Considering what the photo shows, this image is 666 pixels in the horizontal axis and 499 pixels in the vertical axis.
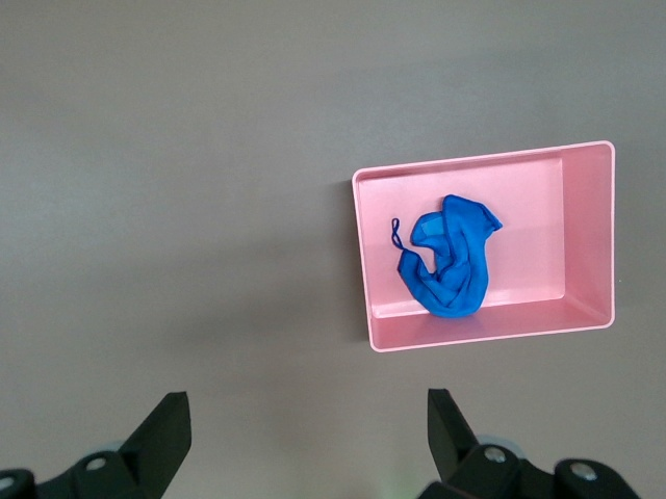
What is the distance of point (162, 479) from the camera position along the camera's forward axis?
12.7cm

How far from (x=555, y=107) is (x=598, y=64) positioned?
0.080m

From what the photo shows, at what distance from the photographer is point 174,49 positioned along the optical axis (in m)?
0.566

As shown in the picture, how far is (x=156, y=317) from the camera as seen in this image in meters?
0.638

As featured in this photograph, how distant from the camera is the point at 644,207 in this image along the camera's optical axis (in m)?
0.593

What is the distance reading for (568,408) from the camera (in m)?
0.653

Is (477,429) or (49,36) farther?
(477,429)

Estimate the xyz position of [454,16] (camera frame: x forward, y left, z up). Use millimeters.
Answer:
(551, -164, 325)

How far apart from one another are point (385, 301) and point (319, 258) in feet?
0.403

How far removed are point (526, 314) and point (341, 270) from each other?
10.93 inches

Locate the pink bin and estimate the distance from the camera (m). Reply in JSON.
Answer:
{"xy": [583, 239], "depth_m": 0.562}

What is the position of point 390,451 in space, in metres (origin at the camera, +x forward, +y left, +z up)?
(0.674, -0.093, -0.338)

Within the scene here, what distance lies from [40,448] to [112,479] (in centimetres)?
79.4

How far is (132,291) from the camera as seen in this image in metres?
0.631

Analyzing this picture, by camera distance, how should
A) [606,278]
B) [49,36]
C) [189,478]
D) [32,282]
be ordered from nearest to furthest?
[606,278] < [49,36] < [32,282] < [189,478]

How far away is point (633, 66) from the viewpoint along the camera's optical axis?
55.9 cm

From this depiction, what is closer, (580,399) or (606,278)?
(606,278)

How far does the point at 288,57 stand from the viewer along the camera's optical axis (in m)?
0.565

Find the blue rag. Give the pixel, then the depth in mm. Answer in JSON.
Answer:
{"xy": [450, 261], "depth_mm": 590}
